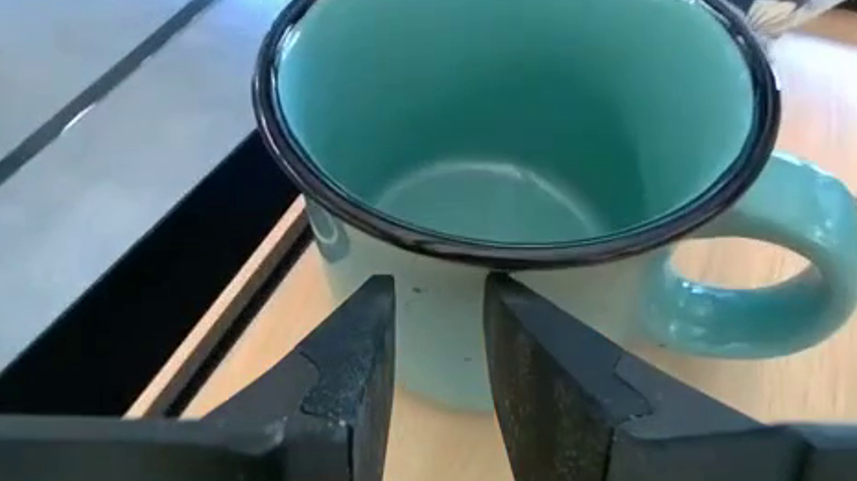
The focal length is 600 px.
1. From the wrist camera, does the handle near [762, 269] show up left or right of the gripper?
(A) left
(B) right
B
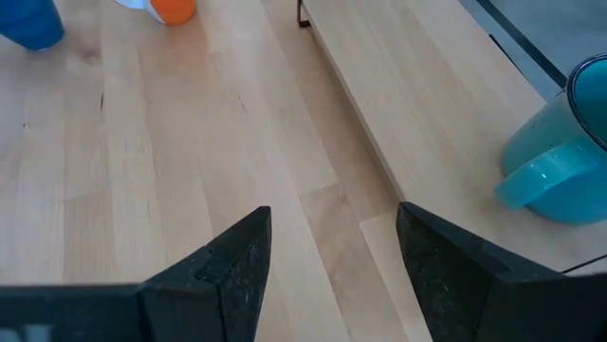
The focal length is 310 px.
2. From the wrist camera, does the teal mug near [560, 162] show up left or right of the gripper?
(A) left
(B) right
B
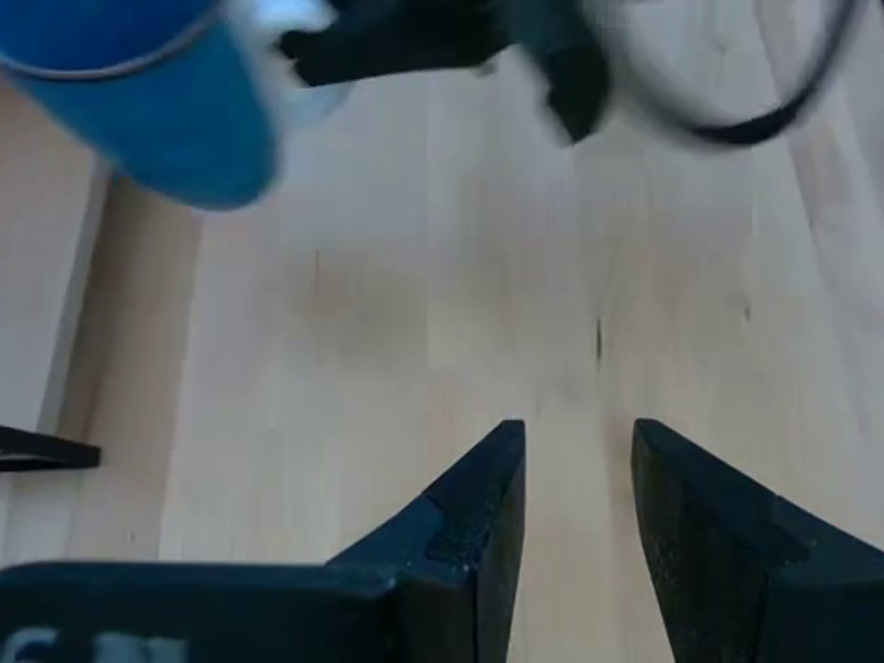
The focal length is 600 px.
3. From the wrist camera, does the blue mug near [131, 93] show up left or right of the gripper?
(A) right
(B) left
B
